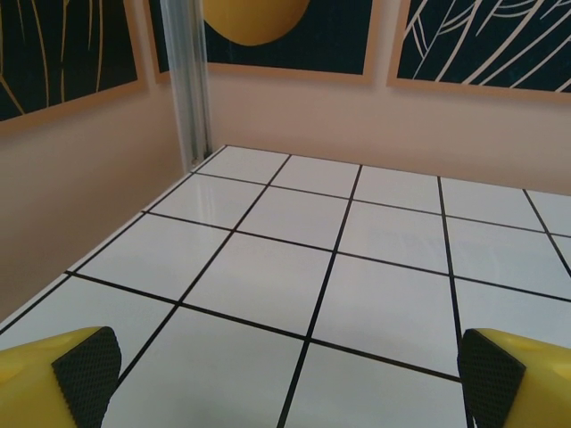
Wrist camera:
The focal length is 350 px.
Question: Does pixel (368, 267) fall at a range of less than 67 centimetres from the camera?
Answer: yes

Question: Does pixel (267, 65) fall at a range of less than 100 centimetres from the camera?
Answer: yes

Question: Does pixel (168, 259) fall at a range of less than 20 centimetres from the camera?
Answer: no

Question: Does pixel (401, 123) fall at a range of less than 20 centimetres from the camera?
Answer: no

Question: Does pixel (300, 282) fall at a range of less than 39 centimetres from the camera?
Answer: yes

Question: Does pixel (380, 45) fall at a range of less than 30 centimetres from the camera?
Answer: no

